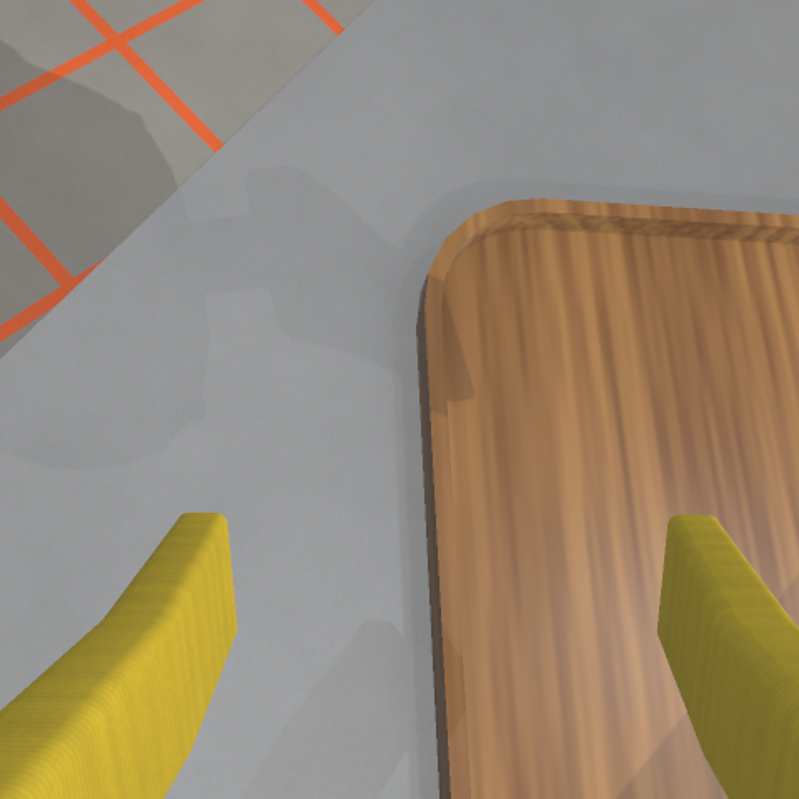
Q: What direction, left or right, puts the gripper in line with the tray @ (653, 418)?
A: right
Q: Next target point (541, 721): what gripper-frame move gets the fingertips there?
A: right: 0.02 m, then down: 0.05 m, then forward: 0.03 m
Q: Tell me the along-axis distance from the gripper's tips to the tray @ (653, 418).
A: 0.08 m
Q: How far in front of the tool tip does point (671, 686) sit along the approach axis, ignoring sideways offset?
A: 0.04 m
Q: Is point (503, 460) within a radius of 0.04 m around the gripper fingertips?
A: no
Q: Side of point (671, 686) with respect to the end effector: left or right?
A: right
